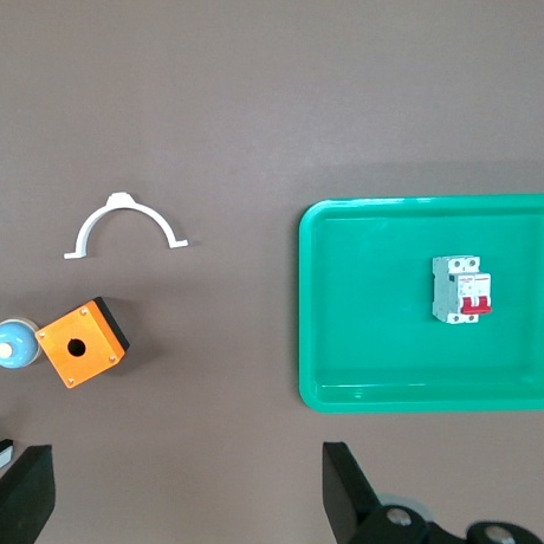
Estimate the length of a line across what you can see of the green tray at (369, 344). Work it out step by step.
Actual size ≈ 26.4 cm
Edge pixels: (442, 196), (442, 410)
Size in the image = 410 - 196 = 214 px
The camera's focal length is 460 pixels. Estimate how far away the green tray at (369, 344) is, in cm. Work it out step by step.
Depth = focal length · actual size / size in the image = 460 · 26.4 / 214 = 56.7 cm
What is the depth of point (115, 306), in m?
0.587
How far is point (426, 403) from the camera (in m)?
0.568
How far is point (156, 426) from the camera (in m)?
0.612
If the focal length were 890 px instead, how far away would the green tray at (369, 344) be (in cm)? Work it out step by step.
Depth = focal length · actual size / size in the image = 890 · 26.4 / 214 = 109.8 cm
